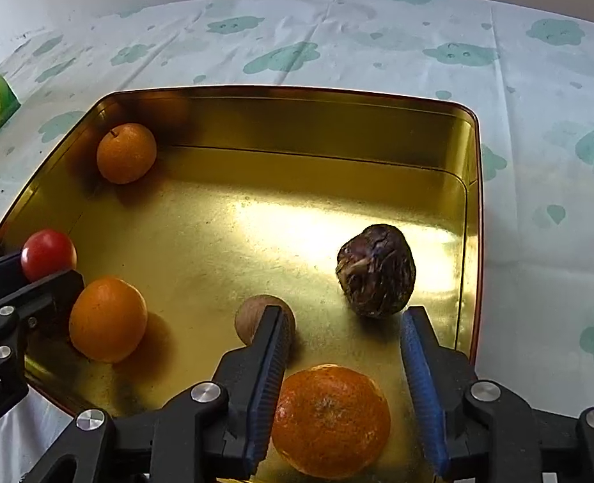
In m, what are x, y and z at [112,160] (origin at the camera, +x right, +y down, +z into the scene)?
(-0.119, -0.049, 0.229)

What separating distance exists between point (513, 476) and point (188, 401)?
6.6cm

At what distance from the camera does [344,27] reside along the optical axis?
13.05 inches

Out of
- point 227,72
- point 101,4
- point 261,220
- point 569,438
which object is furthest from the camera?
point 101,4

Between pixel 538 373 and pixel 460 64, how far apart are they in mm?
242

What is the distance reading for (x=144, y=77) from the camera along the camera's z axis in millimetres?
343

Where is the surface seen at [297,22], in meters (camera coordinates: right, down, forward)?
(-0.004, -0.218, 0.352)

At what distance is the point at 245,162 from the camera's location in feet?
0.781

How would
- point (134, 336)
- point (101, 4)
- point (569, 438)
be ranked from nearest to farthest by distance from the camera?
1. point (569, 438)
2. point (134, 336)
3. point (101, 4)

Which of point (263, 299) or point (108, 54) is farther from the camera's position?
point (108, 54)

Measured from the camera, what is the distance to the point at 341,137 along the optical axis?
210 millimetres

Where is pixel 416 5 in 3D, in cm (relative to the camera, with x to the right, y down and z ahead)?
(11.8, -24.3, 34.0)

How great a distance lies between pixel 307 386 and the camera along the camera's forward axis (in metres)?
0.125

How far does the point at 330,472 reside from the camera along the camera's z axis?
11.2 cm

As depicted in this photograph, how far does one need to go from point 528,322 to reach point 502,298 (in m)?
0.017

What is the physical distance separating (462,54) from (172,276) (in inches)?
11.01

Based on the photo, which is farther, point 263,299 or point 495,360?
point 263,299

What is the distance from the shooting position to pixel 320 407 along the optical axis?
11.9 cm

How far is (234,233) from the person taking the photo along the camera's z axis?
0.209m

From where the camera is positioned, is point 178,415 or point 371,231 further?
point 371,231

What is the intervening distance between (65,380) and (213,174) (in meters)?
0.149

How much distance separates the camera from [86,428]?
0.068 m

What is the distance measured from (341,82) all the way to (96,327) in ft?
0.762
